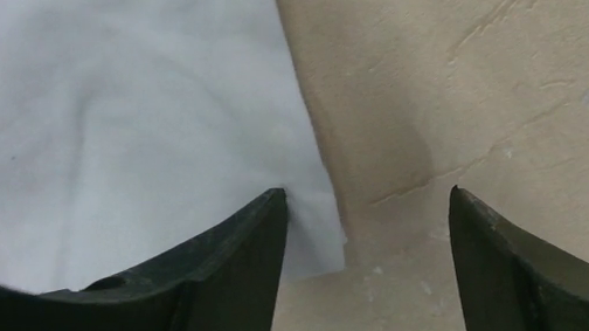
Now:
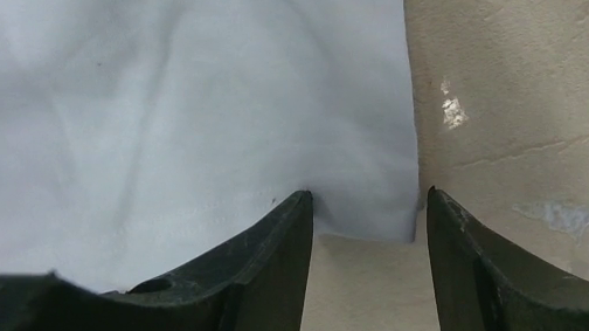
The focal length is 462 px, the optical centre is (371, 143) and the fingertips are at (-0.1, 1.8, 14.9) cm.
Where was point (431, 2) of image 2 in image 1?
[320, 62]
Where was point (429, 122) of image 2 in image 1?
[337, 168]
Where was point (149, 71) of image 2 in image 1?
[66, 157]
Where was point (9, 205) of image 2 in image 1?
out of view
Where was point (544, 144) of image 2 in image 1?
[444, 172]
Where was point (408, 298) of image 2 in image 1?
out of view
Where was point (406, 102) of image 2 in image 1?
[311, 146]
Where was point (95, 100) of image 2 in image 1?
[13, 192]
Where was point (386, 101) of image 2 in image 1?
[293, 148]
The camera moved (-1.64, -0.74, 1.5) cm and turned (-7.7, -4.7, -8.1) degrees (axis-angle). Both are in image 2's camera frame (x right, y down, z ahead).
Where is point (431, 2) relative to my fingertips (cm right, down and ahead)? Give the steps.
In image 1: (320, 62)
Lens distortion: small
With the camera's turn undone = (320, 62) rotated by (7.7, 4.7, 8.1) degrees = (374, -7)
Disparity in x = 374 - 431 = -57 px
Pixels from centre = 374 - 371 = 3 px
Depth = (focal length × move right - pixels from centre × move ahead) / disparity = (462 × (-1.64) - 3 × 1.5) / (-57) = (-757.68 - 4.5) / (-57) = -762.18 / (-57) = 13.4 cm
Right of the camera = (x - centre x) × depth / focal length = (431 - 371) × 13.4 / 462 = 1.7 cm
Down from the camera = (y - centre y) × depth / focal length = (2 - 143) × 13.4 / 462 = -4.1 cm
Offset = (right, down, depth) - fingertips = (1.7, -4.1, 13.4) - (-0.1, 1.8, 14.9) = (1.8, -5.9, -1.5) cm
Between the fingers? no
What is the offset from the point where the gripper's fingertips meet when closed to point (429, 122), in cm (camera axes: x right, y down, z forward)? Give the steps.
In image 1: (337, 168)
Lens distortion: small
With the camera's turn undone = (337, 168) rotated by (7.7, 4.7, 8.1) degrees = (376, 104)
Disparity in x = 376 - 429 = -53 px
Pixels from centre = 376 - 371 = 5 px
Depth = (focal length × move right - pixels from centre × move ahead) / disparity = (462 × (-1.64) - 5 × 1.5) / (-53) = (-757.68 - 7.5) / (-53) = -765.18 / (-53) = 14.4 cm
Right of the camera = (x - centre x) × depth / focal length = (429 - 371) × 14.4 / 462 = 1.8 cm
Down from the camera = (y - centre y) × depth / focal length = (122 - 143) × 14.4 / 462 = -0.7 cm
Offset = (right, down, depth) - fingertips = (1.8, -0.7, 14.4) - (-0.1, 1.8, 14.9) = (1.9, -2.5, -0.5) cm
Between the fingers? no
